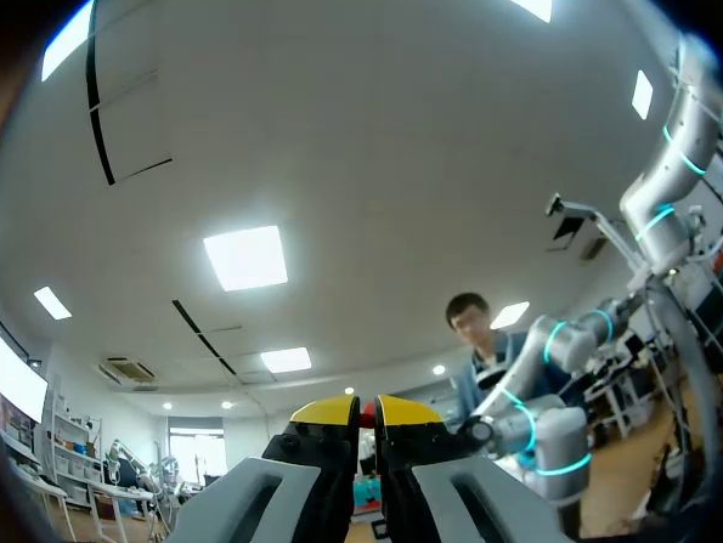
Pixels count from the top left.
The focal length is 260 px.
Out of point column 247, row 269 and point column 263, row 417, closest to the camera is point column 247, row 269.
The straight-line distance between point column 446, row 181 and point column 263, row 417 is 5.38 m.
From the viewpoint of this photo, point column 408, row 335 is 3.50 m away.
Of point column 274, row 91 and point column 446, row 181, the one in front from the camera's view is point column 274, row 91.
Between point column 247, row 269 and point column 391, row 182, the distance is 1.28 m.
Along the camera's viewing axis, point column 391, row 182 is 1.73 m out.
